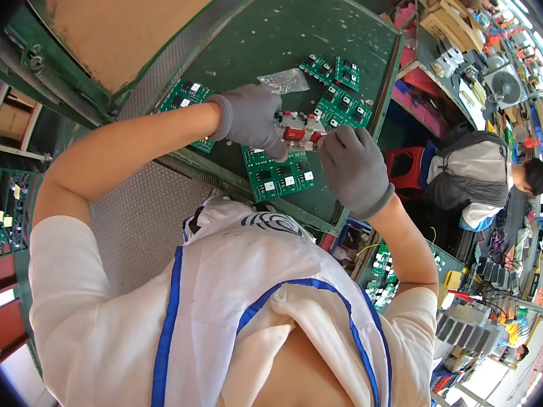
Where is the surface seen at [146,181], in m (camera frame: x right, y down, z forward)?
(-0.836, -0.146, 1.226)

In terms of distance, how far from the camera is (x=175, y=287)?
16.4cm

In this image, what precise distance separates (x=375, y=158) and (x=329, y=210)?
0.834ft

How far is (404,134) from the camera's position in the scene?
1.528m

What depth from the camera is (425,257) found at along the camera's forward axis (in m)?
0.261

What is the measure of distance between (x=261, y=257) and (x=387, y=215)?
0.176 m

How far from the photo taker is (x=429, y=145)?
3.295 ft

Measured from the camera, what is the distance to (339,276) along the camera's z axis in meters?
0.237

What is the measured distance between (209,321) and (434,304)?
0.330m

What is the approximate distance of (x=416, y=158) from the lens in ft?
3.569

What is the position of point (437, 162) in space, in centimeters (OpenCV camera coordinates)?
(95.4, -23.6, 91.6)

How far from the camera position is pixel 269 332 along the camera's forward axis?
144 mm

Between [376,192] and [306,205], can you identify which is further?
[306,205]

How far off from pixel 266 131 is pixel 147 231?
1354 mm

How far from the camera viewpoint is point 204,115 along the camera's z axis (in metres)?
0.195

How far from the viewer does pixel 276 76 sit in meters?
0.440

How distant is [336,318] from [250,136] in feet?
0.705

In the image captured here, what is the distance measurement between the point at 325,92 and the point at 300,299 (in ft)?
1.507

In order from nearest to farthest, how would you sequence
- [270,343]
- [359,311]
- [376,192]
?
1. [270,343]
2. [359,311]
3. [376,192]

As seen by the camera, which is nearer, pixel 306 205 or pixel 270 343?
pixel 270 343

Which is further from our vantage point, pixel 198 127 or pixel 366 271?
pixel 366 271

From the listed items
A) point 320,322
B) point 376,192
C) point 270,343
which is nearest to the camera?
point 270,343

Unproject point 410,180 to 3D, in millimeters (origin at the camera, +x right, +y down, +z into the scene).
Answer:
(880, -142, 1127)
